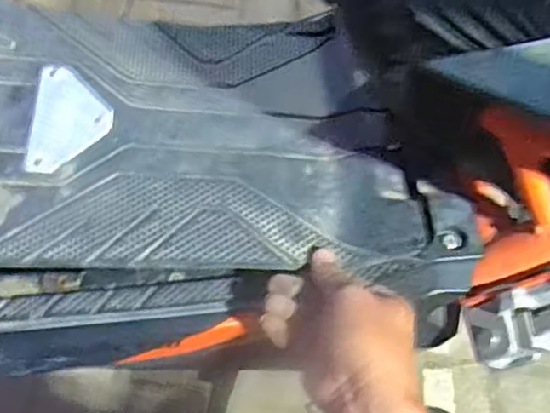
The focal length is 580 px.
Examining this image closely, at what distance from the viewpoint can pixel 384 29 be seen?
311 millimetres

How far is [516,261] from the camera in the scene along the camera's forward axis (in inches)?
16.89

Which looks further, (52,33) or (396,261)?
(52,33)

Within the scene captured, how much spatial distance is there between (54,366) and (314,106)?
0.310 meters

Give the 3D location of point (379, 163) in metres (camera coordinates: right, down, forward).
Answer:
(0.077, -0.032, 0.475)

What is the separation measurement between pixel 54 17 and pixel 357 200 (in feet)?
0.998

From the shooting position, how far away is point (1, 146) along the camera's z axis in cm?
42.5

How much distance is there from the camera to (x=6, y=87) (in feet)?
1.490

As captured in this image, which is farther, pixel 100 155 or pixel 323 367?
pixel 100 155

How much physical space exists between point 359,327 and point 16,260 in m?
0.229

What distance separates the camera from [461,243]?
0.436m

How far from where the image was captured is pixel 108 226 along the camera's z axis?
40.3cm

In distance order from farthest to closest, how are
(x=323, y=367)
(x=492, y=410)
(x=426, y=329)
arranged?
(x=492, y=410) → (x=426, y=329) → (x=323, y=367)

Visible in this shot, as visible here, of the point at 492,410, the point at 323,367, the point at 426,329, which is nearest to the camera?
the point at 323,367

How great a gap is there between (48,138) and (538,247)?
0.354 m

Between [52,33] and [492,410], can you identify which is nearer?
[52,33]

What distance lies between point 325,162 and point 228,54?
0.452ft

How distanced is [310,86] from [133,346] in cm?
26.3

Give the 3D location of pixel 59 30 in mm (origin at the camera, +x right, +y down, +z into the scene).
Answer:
(-188, -153, 499)

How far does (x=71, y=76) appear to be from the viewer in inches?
18.39

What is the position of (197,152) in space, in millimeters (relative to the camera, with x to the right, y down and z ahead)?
(-62, -41, 456)

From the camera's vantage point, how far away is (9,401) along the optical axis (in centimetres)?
64.6

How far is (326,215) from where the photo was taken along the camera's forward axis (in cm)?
44.8
